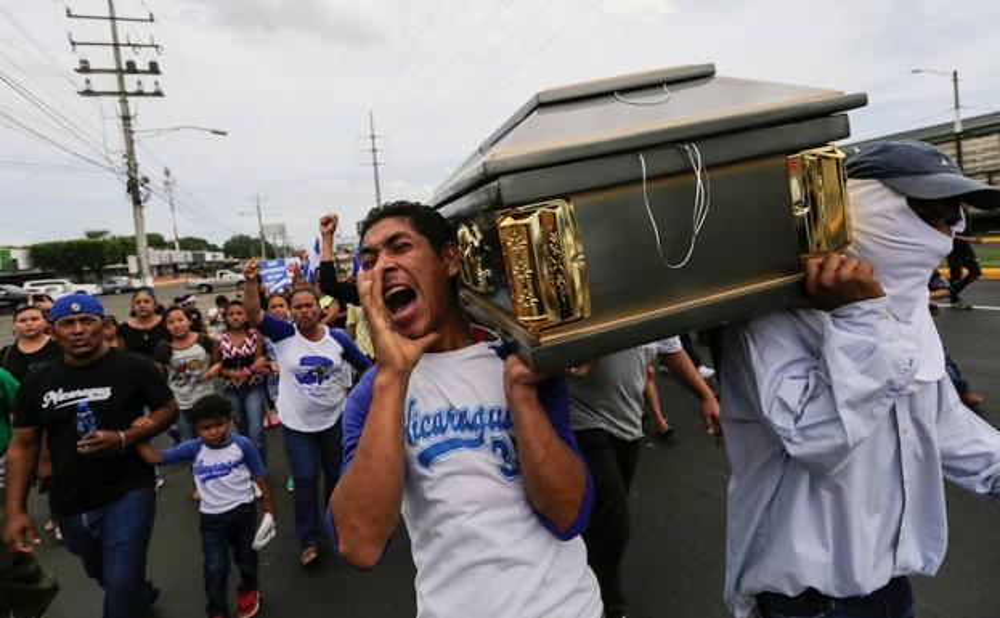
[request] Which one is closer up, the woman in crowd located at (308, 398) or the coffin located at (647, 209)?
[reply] the coffin
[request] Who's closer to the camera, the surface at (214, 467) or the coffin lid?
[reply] the coffin lid
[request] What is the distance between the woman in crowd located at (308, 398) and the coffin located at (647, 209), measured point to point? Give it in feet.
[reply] 7.8 ft
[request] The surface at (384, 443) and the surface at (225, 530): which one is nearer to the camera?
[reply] the surface at (384, 443)
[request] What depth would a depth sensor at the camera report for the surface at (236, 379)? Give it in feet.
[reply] 13.5 ft
